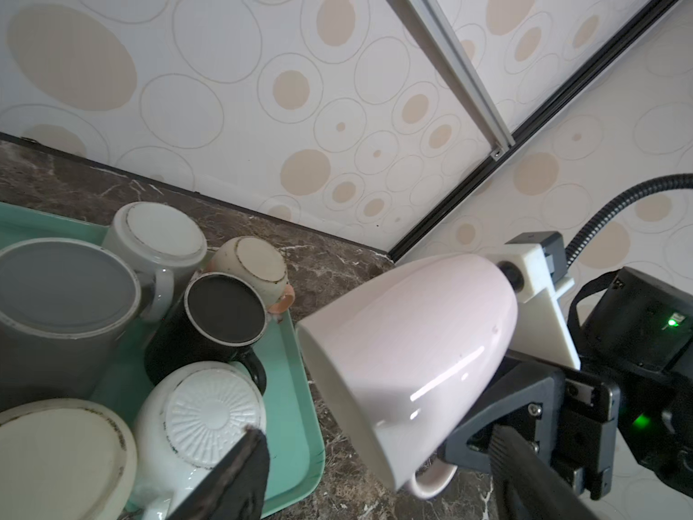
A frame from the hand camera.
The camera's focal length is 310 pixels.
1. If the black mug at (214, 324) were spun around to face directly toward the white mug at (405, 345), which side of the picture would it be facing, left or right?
right
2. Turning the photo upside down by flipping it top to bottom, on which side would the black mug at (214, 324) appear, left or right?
left
